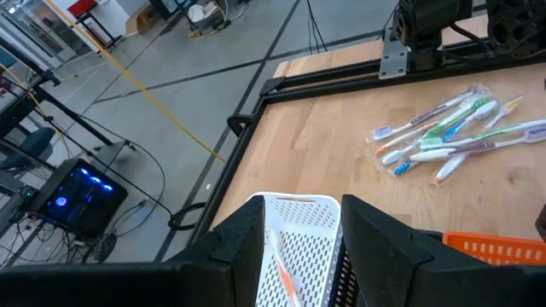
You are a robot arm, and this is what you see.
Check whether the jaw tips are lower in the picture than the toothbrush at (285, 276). No.
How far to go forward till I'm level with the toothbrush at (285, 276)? 21.0 centimetres.
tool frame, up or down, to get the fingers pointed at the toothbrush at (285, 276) Down.
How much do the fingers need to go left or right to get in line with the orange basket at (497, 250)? Right by 21.6 centimetres.
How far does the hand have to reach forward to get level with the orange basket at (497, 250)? 13.3 centimetres.
